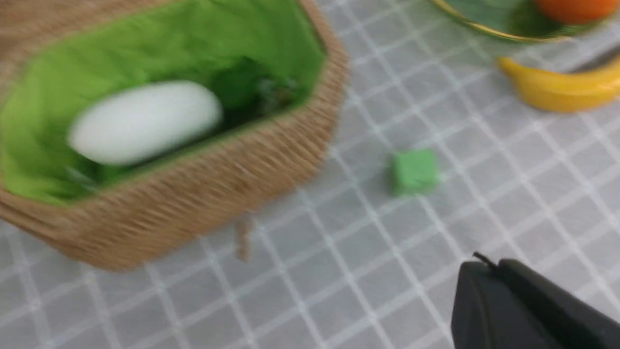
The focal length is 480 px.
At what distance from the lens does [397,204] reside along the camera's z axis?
18.09 inches

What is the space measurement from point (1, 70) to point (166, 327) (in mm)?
244

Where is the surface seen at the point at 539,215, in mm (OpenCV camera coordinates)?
(218, 39, 459)

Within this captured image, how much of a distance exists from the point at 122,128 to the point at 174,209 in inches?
3.16

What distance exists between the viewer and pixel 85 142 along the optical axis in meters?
0.37

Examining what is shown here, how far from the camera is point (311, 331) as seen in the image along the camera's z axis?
0.41 m

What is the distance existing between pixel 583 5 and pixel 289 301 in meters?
0.41

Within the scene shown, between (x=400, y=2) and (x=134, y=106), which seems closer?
(x=134, y=106)

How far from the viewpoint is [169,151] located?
1.294 feet

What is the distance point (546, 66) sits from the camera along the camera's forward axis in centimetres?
51.4

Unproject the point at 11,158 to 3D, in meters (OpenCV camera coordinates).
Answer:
(-0.218, -0.012, 0.349)

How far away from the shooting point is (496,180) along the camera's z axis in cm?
47.3

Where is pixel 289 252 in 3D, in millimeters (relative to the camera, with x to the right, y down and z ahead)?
(-19, 72, 441)

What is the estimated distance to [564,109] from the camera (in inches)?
18.64

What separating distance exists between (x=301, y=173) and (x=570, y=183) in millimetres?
275

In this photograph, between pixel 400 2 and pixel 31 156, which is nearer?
pixel 31 156

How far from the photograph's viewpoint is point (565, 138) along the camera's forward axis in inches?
19.38

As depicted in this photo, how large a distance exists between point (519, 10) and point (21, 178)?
1.668 feet

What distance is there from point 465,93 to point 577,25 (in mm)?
134

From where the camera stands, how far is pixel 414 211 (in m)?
0.46
